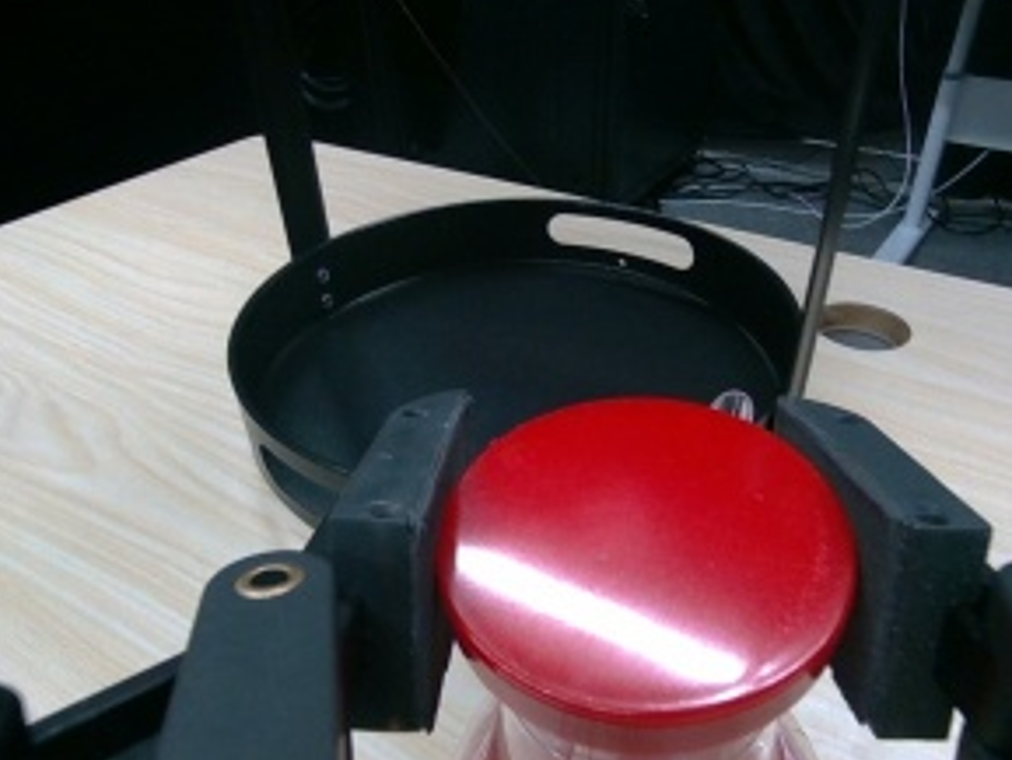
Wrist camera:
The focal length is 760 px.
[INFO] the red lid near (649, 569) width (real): 0.04 m
